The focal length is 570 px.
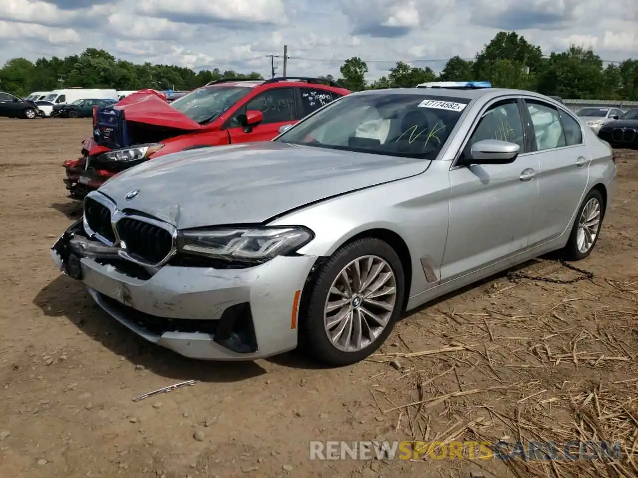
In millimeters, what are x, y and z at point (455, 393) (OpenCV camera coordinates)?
(749, 847, 3129)

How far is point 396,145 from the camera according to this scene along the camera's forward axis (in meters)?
3.96

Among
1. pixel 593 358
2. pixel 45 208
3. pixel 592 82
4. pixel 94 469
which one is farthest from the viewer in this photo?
pixel 592 82

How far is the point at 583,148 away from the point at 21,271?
4.99 metres

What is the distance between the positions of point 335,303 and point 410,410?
680mm

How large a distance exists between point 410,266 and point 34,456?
2217 millimetres

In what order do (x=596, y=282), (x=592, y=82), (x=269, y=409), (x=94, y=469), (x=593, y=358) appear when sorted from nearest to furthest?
(x=94, y=469), (x=269, y=409), (x=593, y=358), (x=596, y=282), (x=592, y=82)

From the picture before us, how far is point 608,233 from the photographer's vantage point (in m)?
6.84

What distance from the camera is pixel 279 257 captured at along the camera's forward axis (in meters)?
2.86

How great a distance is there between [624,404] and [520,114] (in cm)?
237

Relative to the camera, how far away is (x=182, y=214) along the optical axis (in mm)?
3000

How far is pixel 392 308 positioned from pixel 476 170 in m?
1.17

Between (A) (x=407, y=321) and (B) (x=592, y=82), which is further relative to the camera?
(B) (x=592, y=82)

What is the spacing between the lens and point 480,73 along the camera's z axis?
7906 centimetres

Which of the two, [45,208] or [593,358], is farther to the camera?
[45,208]

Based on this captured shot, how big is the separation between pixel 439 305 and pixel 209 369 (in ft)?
6.28

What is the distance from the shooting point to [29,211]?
23.2ft

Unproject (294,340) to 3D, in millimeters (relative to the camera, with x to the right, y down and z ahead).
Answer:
(-131, 542, 3041)

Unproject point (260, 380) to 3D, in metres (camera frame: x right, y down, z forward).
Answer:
(-0.32, 0.79, 3.18)

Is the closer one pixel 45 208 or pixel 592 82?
pixel 45 208

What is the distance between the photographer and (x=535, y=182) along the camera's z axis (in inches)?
174

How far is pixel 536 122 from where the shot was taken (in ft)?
15.3

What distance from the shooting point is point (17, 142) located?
1730 cm
